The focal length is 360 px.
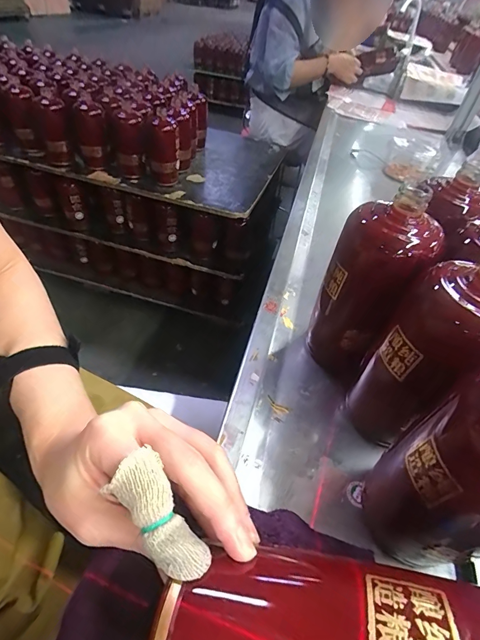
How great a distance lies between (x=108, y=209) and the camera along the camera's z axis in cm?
113.1

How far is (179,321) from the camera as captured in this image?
4.284ft

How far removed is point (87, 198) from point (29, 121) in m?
0.256

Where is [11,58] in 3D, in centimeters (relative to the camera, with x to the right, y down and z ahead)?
(-78.2, -89.4, 121.6)

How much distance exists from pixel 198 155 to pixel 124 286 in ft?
1.735

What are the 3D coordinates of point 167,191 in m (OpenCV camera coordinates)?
(-0.206, -0.362, 1.001)

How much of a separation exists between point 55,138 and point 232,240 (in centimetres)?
58.5

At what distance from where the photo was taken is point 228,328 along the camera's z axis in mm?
1258

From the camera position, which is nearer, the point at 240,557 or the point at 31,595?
the point at 240,557

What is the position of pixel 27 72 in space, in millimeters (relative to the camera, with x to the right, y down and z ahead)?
(-690, -804, 1151)

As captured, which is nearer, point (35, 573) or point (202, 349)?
point (35, 573)

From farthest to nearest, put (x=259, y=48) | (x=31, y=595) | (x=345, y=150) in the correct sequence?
(x=259, y=48), (x=345, y=150), (x=31, y=595)

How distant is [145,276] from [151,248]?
16.3 centimetres

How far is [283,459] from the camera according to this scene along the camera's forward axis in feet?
1.025

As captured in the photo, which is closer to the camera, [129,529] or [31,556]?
[129,529]

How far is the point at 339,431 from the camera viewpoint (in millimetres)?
335

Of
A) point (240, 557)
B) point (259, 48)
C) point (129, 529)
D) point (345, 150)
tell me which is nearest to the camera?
point (240, 557)

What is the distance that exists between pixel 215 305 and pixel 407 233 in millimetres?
999

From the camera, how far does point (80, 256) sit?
4.227ft

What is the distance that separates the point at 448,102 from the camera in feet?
4.258

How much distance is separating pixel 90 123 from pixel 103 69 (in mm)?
367

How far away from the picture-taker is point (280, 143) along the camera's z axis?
1.397 metres

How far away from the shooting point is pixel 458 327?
0.767 feet
